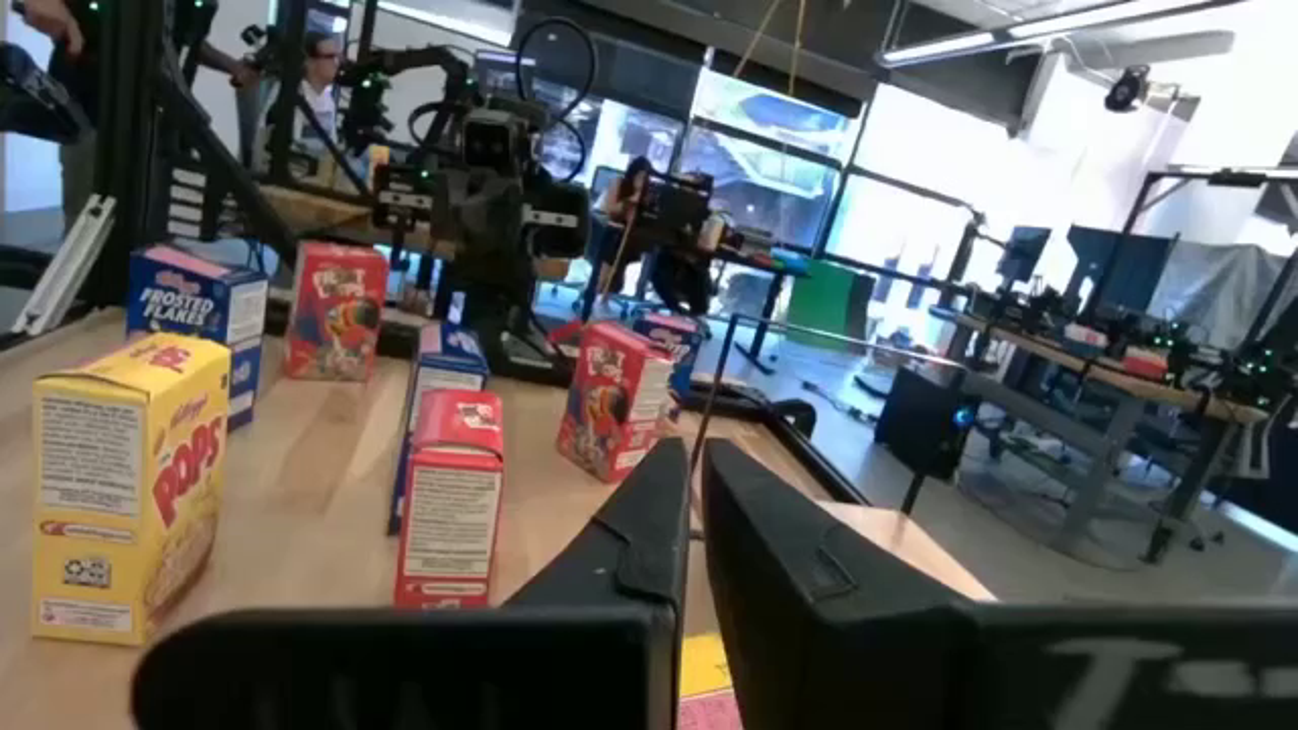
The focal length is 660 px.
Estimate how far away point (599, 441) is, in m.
0.571
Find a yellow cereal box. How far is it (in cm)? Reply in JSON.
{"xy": [128, 412], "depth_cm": 25.6}
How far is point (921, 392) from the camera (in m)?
3.665
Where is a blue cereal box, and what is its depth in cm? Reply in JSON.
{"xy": [195, 297], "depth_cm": 43.7}
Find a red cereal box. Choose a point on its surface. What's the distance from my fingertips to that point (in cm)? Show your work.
Where the fingertips would meet: pixel (711, 473), depth ~ 10.9 cm
Red cereal box: pixel (619, 398), depth ~ 55.6 cm
Forward = object depth - fingertip depth = 55.6 - 10.9 = 44.7 cm
Right of the fingertips ~ -3.4 cm
Down from the fingertips ~ 1.3 cm
Distance = sqrt(forward**2 + right**2 + down**2) = sqrt(44.7**2 + (-3.4)**2 + 1.3**2) = 44.8 cm
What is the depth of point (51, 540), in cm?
26.6
